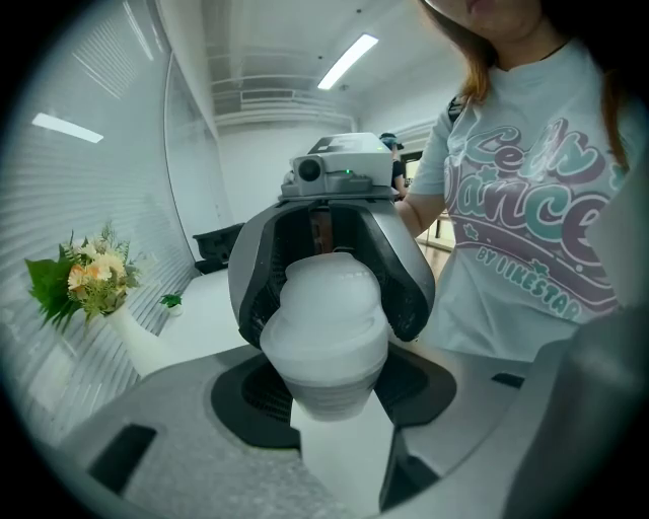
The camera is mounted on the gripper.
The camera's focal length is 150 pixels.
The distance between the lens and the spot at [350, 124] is two hundred eighty-two centimetres.
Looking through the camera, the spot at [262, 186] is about two hundred sixty-three centimetres away.
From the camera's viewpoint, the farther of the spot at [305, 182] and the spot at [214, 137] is the spot at [214, 137].
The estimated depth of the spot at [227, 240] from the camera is sixty-six centimetres.
